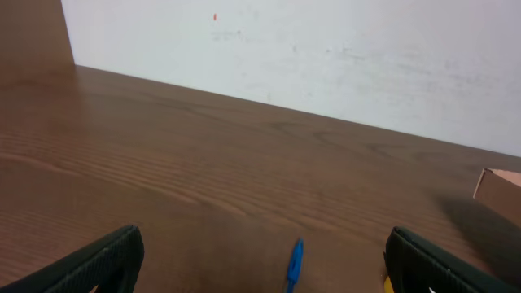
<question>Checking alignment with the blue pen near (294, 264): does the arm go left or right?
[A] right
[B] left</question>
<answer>[A]</answer>
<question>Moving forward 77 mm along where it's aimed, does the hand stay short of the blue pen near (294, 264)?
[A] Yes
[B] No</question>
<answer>[A]</answer>
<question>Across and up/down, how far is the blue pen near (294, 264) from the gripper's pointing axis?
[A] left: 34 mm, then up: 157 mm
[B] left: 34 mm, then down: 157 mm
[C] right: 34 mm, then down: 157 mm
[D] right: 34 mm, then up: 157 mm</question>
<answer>[C]</answer>
